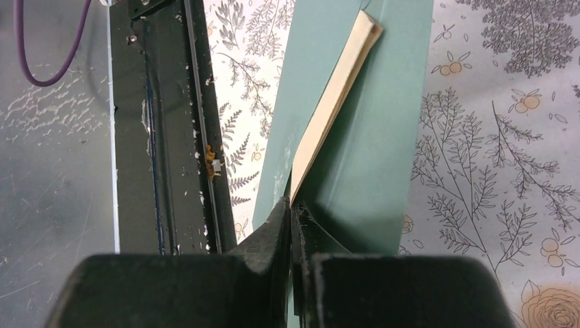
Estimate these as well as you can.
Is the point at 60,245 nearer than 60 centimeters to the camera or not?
Yes.
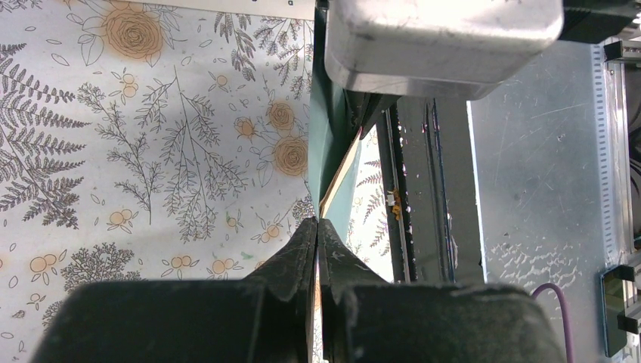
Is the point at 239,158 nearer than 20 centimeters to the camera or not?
No.
